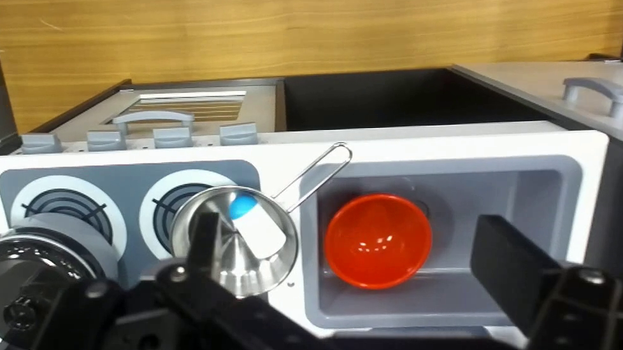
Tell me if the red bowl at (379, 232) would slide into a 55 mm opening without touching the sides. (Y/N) N
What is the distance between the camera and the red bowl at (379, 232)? 19.9 in
